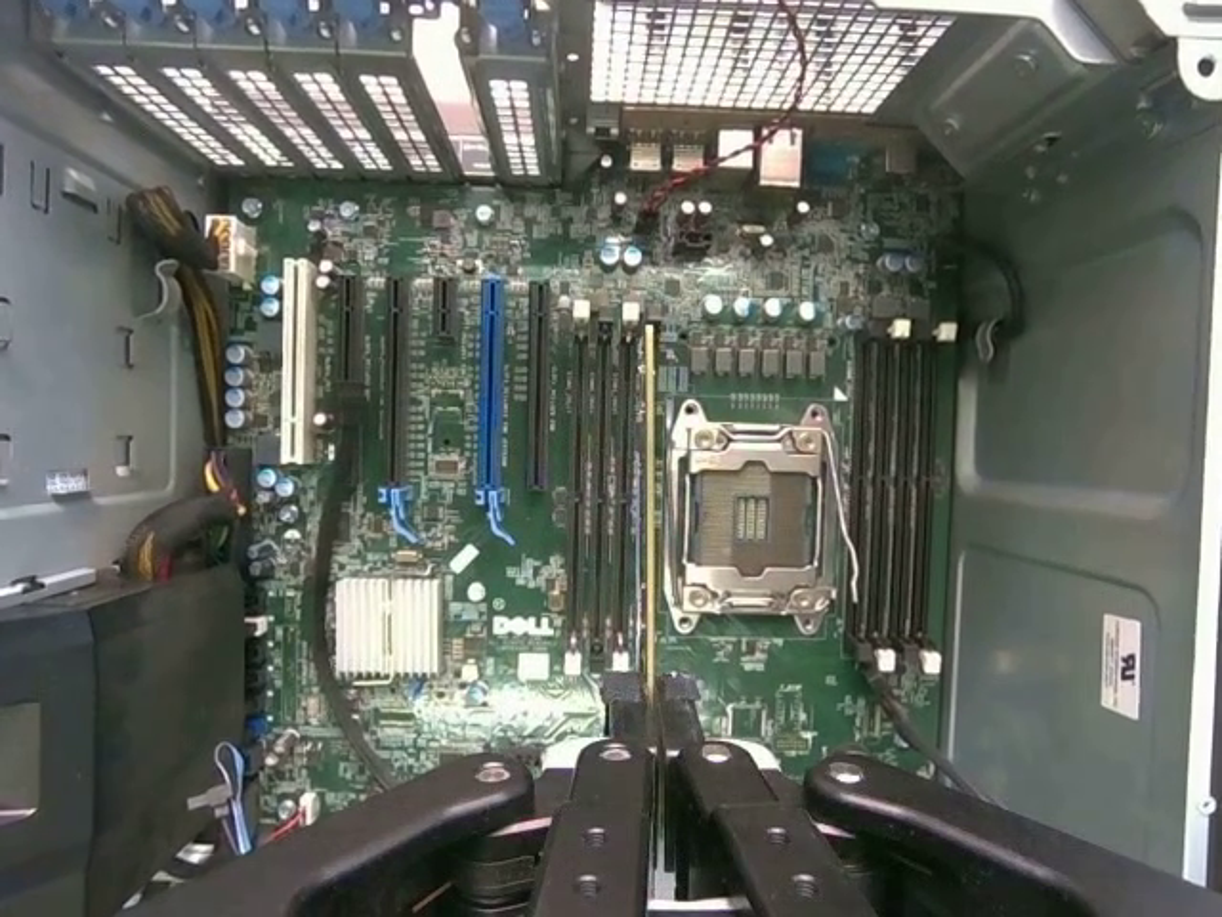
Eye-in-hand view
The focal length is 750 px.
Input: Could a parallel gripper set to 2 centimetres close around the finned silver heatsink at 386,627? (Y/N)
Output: N
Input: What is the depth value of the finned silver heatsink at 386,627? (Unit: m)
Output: about 0.327 metres
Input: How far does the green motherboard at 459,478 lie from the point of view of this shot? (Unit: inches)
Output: about 13.1 inches
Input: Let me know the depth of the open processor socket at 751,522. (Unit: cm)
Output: about 33.4 centimetres
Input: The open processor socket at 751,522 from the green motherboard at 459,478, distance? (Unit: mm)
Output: about 131 millimetres
